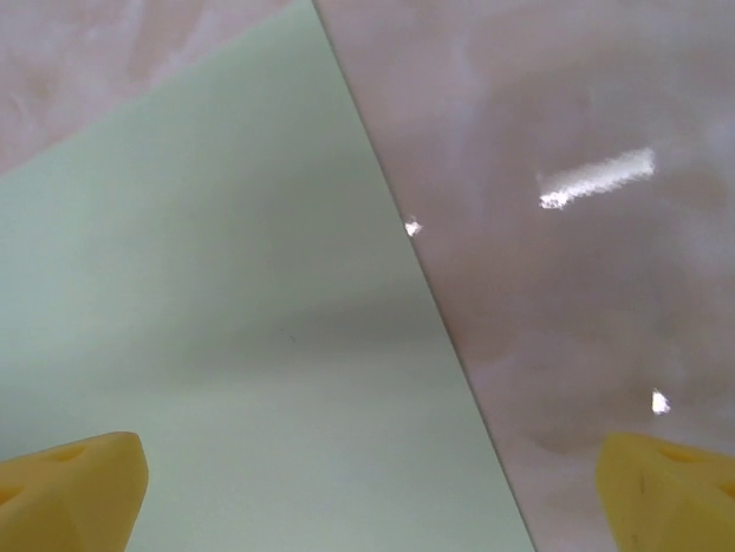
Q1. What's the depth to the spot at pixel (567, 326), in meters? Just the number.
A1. 0.106

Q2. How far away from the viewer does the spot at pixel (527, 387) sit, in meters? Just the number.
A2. 0.110

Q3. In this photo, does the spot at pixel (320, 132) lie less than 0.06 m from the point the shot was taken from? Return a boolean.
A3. False

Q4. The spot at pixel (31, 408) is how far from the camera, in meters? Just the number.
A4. 0.142

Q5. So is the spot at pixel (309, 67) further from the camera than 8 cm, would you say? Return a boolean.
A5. True

